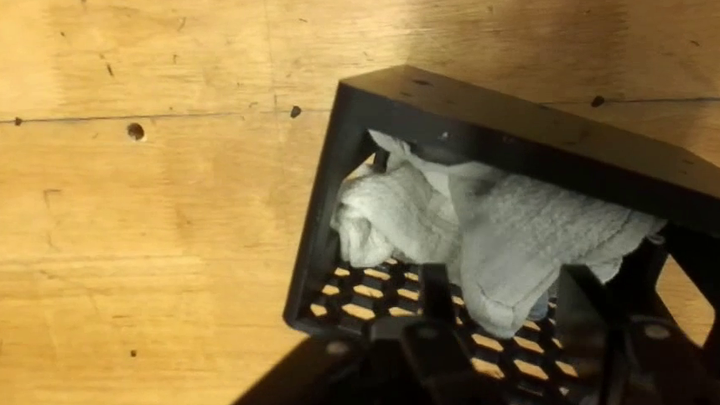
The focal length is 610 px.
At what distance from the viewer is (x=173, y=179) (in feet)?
1.110

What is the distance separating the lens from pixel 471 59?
28.9 centimetres

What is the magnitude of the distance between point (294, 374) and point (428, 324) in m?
0.032

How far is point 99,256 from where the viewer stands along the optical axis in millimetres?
360

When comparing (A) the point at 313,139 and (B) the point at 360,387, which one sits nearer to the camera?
(B) the point at 360,387

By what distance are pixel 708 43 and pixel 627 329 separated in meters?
0.197

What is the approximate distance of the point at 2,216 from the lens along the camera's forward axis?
14.49 inches

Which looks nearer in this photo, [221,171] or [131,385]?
[221,171]

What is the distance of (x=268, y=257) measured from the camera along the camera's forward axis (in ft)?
1.109

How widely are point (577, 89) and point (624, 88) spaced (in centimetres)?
2.1

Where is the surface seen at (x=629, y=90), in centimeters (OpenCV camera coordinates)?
(12.4, -5.2, 27.8)

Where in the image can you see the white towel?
[517, 232]

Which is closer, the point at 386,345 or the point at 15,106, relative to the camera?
the point at 386,345

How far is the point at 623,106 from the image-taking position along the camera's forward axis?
0.918ft

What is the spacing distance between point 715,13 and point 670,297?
0.438 ft

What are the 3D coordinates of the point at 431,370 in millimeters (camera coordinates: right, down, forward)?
(13, 30, 109)

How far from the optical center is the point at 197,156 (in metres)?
0.332

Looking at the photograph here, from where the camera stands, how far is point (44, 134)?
1.144ft
